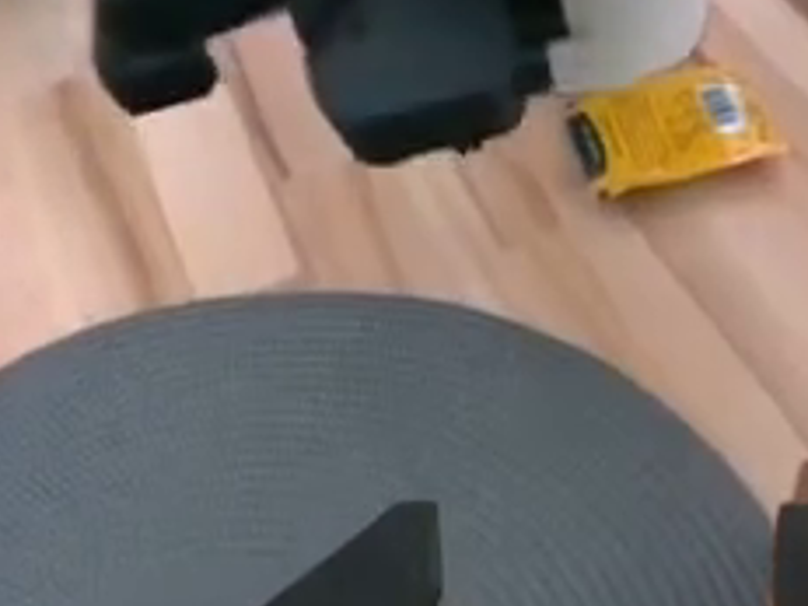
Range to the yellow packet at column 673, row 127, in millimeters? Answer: 440
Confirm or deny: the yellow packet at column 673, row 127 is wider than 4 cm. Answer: Yes
